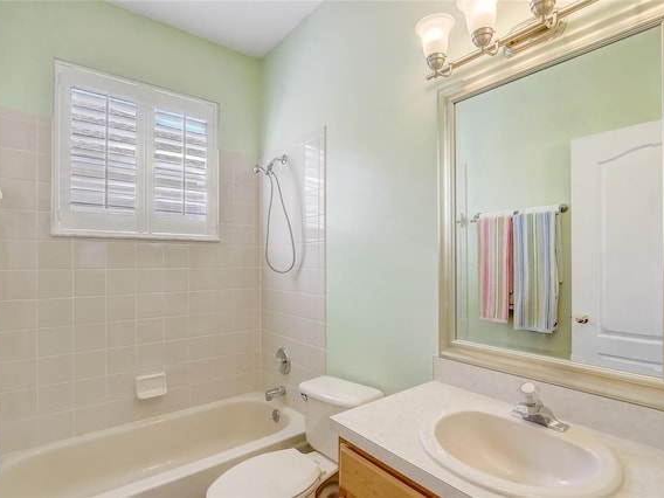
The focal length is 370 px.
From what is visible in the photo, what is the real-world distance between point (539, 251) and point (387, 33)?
3.86ft

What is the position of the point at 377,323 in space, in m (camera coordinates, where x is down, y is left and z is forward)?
(0.34, -0.21, 1.71)

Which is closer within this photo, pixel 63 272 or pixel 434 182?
pixel 434 182

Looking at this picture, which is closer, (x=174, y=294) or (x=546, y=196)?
(x=546, y=196)

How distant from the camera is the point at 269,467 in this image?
1.54 metres

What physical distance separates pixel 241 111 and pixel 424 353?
204 cm

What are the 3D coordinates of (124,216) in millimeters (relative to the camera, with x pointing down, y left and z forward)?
(-184, 1188, 2143)

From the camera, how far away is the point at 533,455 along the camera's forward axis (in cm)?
98

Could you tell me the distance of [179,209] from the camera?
91.4 inches

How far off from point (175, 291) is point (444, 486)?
77.1 inches

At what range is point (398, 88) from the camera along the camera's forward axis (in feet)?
5.28

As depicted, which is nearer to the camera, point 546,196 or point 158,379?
point 546,196

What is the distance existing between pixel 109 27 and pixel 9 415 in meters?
2.11

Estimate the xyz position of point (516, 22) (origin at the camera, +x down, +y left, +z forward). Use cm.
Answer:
(-73, -60, 119)

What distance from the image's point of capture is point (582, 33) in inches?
40.6

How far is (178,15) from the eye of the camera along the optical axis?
2.20 meters

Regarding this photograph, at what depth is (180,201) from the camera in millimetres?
2321

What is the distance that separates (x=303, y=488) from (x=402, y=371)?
59cm

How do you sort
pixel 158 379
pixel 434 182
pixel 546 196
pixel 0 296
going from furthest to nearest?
pixel 158 379 → pixel 0 296 → pixel 434 182 → pixel 546 196

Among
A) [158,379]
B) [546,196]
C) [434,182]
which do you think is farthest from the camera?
[158,379]

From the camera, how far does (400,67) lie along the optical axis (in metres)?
1.60

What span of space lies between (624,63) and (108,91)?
7.71ft

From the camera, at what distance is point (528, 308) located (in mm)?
1181
